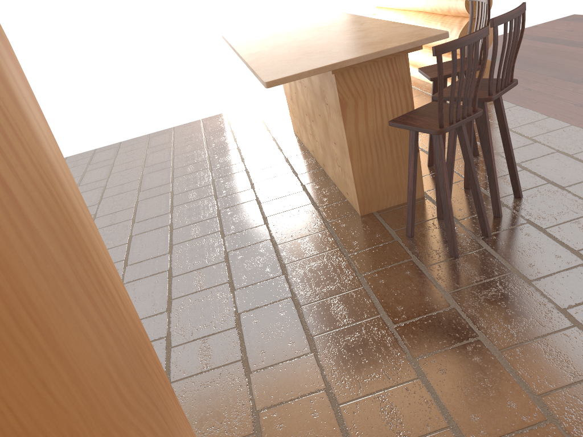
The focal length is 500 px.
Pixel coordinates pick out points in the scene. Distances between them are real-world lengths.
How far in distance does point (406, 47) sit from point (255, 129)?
371cm

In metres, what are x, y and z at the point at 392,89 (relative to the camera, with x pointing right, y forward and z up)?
(0.71, 3.56, 0.91)

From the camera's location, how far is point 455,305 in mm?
2799

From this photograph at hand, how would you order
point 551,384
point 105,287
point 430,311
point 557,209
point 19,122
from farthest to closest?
point 557,209 → point 430,311 → point 551,384 → point 105,287 → point 19,122

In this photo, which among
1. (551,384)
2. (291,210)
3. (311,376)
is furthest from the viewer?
(291,210)

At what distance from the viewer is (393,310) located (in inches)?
113

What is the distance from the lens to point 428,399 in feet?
7.52

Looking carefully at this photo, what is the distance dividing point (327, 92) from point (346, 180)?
0.72 meters

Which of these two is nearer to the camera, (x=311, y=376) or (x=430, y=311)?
(x=311, y=376)

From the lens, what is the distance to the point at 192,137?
6.95 m

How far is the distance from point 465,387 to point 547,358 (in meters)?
0.42

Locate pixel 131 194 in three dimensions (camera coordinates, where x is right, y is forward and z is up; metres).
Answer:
(-1.76, 5.53, 0.27)

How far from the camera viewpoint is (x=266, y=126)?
665 cm

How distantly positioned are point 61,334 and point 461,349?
7.39 feet

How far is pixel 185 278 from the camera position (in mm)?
3705

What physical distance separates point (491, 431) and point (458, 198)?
2080 mm

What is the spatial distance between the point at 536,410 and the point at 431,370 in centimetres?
48

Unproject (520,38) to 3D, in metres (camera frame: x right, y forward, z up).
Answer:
(1.42, 3.13, 1.12)

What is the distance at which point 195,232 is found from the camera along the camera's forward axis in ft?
14.2

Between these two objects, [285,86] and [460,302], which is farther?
[285,86]

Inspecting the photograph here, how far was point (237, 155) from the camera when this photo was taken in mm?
5889

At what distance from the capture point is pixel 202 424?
2.46 metres

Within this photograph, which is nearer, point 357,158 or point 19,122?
point 19,122
